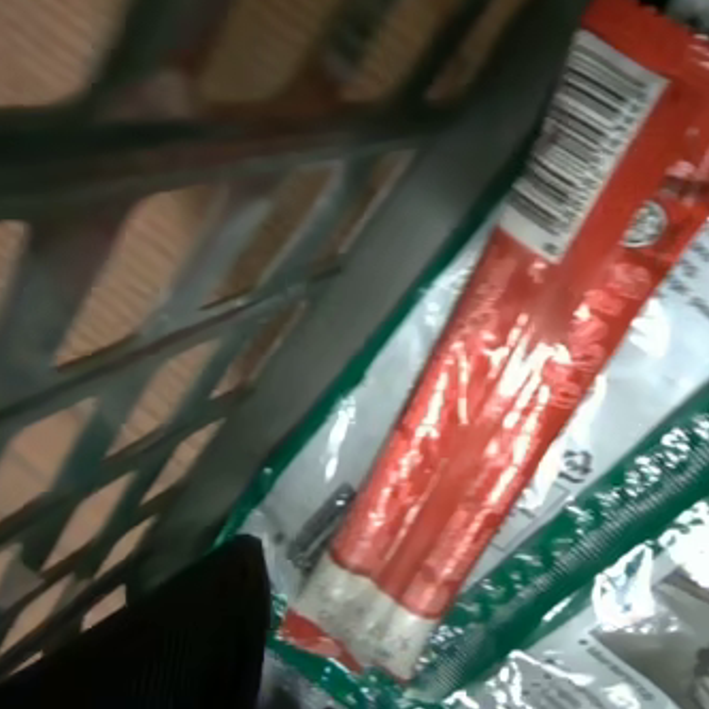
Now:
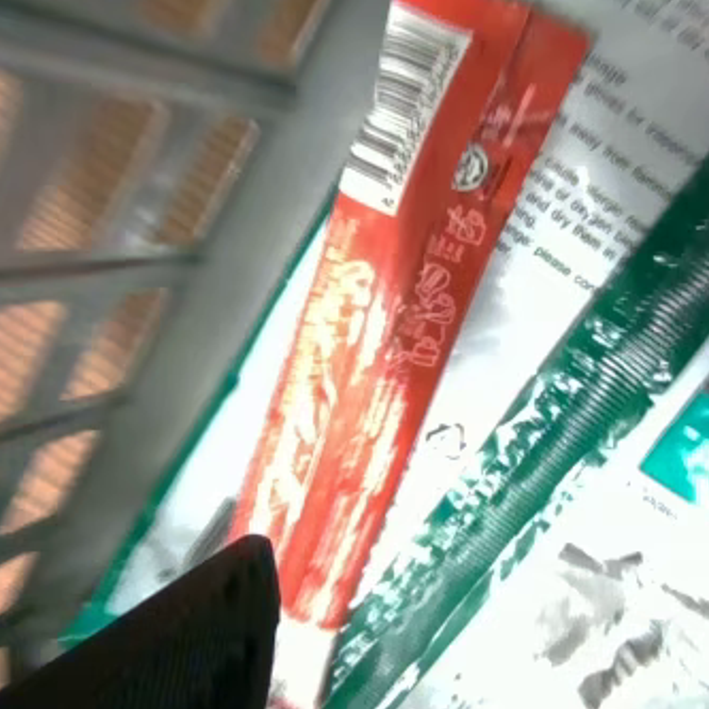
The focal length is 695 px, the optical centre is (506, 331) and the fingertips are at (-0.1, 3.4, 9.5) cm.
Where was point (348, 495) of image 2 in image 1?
[467, 509]
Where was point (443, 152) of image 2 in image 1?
[619, 205]
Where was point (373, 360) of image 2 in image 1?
[511, 396]
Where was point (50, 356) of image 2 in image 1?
[201, 377]
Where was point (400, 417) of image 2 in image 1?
[528, 448]
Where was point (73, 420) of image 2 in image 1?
[206, 416]
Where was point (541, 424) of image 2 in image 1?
[670, 460]
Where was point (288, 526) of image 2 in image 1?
[404, 528]
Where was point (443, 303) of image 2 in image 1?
[593, 353]
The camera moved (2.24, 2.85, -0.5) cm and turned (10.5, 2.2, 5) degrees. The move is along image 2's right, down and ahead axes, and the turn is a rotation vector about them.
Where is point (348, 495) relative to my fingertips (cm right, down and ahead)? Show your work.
Same point in image 1: (467, 509)
Lens distortion: small
Without the rotation = (467, 509) rotated by (-10.5, -2.2, -5) degrees = (459, 658)
Disparity in y = 658 - 495 = 163 px
Pixels from centre = 658 - 331 = 327 px
Depth = (focal length * move down - pixels from centre * move ahead) / disparity = (695 * 2.85 - 327 * (-0.5)) / 163 = (1980.75 - (-163.5)) / 163 = 2144.25 / 163 = 13.2 cm
Right of the camera = (x - centre x) * depth / focal length = (348 - 506) * 13.2 / 695 = -3.0 cm
Down from the camera = (y - centre y) * depth / focal length = (495 - 331) * 13.2 / 695 = 3.1 cm
From the fingertips = (right, down, depth) - fingertips = (-3.0, 3.1, 13.2) - (-0.1, 3.4, 9.5) = (-2.9, -0.3, 3.7) cm
Between the fingers? no
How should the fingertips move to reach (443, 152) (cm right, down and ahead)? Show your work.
Same point in image 1: (619, 205)
Lens distortion: small
Without the rotation = (619, 205) rotated by (-10.5, -2.2, -5) degrees = (584, 326)
Disparity in y = 326 - 152 = 174 px
Pixels from centre = 326 - 331 = -5 px
Depth = (focal length * move down - pixels from centre * move ahead) / disparity = (695 * 2.85 - (-5) * (-0.5)) / 174 = (1980.75 - 2.5) / 174 = 1978.25 / 174 = 11.4 cm
Right of the camera = (x - centre x) * depth / focal length = (443 - 506) * 11.4 / 695 = -1.0 cm
Down from the camera = (y - centre y) * depth / focal length = (152 - 331) * 11.4 / 695 = -2.9 cm
From the fingertips = (right, down, depth) - fingertips = (-1.0, -2.9, 11.4) - (-0.1, 3.4, 9.5) = (-0.9, -6.3, 1.9) cm
Between the fingers? no
